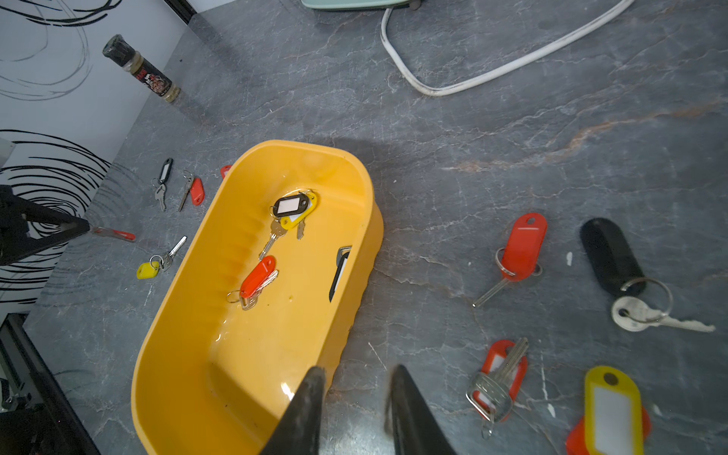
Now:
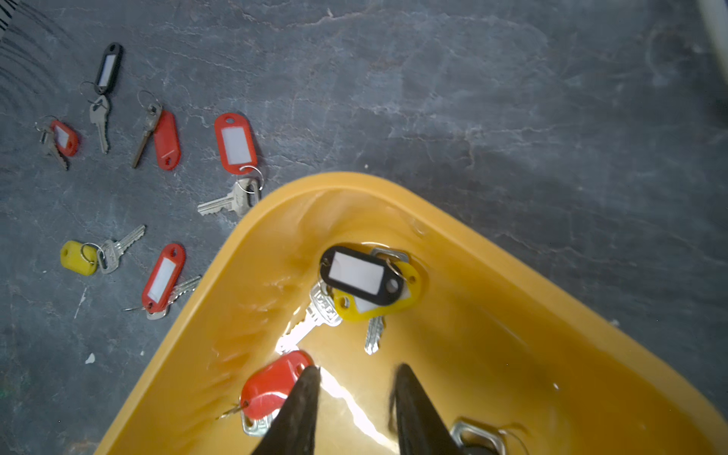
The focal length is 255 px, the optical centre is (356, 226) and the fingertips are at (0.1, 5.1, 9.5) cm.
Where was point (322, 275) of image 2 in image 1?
[274, 213]
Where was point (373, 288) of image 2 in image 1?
[295, 207]
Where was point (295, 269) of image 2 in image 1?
[260, 213]
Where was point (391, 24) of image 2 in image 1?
[296, 106]
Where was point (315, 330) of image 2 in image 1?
[275, 242]
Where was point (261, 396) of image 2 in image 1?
[250, 285]
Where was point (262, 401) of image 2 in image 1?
[250, 287]
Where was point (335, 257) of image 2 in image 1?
[279, 203]
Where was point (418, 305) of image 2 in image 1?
[317, 208]
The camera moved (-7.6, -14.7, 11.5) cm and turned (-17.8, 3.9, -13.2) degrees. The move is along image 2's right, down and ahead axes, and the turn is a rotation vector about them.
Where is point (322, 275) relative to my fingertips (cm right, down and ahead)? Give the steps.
Match in image 1: (274, 213)
Lens distortion: small
Without the rotation = (274, 213) rotated by (17.8, -3.9, 13.2) degrees = (262, 105)
Disparity in y = 105 − 275 = -170 px
Pixels from centre = 105 − 226 = -121 px
Depth = (focal length × move down − pixels from centre × move ahead) ÷ disparity = (255 × (-14.7) − (-121) × 11.5) ÷ (-170) = (-3748.5 − (-1391.5)) ÷ (-170) = -2357 ÷ (-170) = 13.9 cm
Right of the camera ≈ -1.9 cm
Down from the camera ≈ 2.5 cm
Offset = (right, down, depth) − fingertips = (-1.9, 2.5, 13.9) − (0.1, 5.1, 9.5) = (-2.0, -2.6, 4.4) cm
Between the fingers? no
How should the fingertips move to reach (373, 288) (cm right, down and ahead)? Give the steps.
Match in image 1: (295, 207)
Lens distortion: small
Without the rotation = (295, 207) rotated by (17.8, -3.9, 13.2) degrees = (287, 104)
Disparity in y = 104 − 288 = -184 px
Pixels from centre = 104 − 226 = -122 px
Depth = (focal length × move down − pixels from centre × move ahead) ÷ disparity = (255 × (-14.7) − (-122) × 11.5) ÷ (-184) = (-3748.5 − (-1403)) ÷ (-184) = -2345.5 ÷ (-184) = 12.7 cm
Right of the camera ≈ 0.9 cm
Down from the camera ≈ 2.9 cm
Offset = (right, down, depth) − fingertips = (0.9, 2.9, 12.7) − (0.1, 5.1, 9.5) = (0.8, -2.2, 3.2) cm
Between the fingers? no
